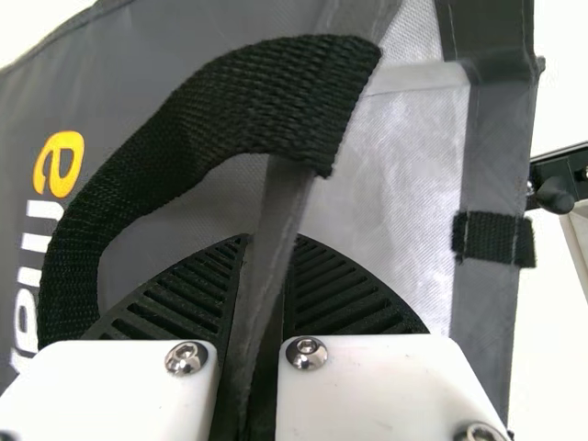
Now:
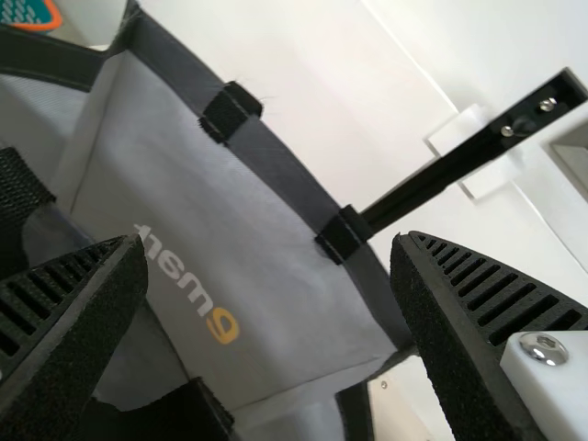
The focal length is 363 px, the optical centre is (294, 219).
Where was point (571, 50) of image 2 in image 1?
out of view
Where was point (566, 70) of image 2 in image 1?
out of view
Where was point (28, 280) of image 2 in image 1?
on the gripper
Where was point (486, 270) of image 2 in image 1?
on the gripper
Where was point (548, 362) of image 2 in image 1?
on the gripper
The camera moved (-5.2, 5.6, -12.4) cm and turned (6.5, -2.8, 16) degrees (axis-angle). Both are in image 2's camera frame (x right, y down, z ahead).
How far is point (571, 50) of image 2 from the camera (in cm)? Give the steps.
Same point in image 1: out of view, so can't triangulate
Estimated depth ≈ 42.7 cm
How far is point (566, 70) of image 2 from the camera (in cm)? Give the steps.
Same point in image 1: out of view, so can't triangulate
Estimated depth ≈ 36.2 cm
